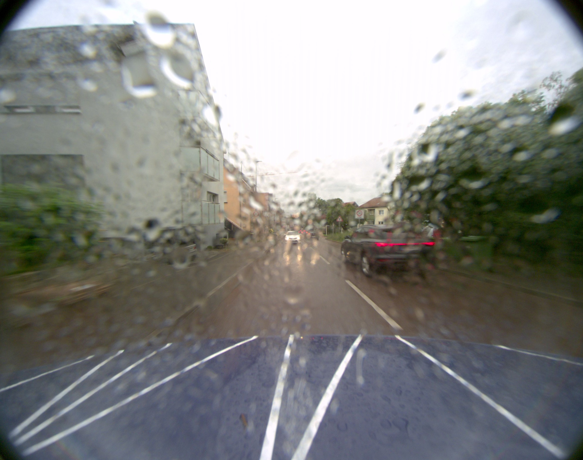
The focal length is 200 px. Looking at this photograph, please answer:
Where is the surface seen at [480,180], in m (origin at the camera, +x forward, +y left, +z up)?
(6.40, -5.88, 1.61)

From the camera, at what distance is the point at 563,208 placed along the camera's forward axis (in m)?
5.79

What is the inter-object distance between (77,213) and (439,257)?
24.4 ft

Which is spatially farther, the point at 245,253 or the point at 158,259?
the point at 245,253

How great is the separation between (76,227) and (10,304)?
1383 mm

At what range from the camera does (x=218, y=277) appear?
7010mm

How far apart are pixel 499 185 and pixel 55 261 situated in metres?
11.1

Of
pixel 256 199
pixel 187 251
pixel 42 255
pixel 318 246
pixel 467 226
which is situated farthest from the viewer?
pixel 256 199

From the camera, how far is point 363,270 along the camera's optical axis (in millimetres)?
6475

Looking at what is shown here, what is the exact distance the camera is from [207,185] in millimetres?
13958

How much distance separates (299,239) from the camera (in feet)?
75.5

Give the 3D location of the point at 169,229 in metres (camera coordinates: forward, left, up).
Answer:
(9.70, 5.83, 0.14)

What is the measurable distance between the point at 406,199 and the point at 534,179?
3.80m

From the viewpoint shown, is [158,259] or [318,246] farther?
[318,246]

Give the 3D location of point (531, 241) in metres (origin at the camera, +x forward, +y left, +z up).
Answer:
(8.33, -9.72, -0.38)

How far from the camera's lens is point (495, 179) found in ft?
20.0

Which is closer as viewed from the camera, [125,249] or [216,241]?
[125,249]

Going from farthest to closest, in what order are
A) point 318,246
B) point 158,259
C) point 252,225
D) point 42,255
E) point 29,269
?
point 252,225 > point 318,246 > point 158,259 > point 29,269 > point 42,255

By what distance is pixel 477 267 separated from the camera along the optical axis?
5.94 m

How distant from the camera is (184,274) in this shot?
287 inches

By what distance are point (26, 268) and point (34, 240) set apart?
1019 mm

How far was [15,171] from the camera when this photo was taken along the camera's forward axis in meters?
7.30

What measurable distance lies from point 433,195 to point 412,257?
432cm
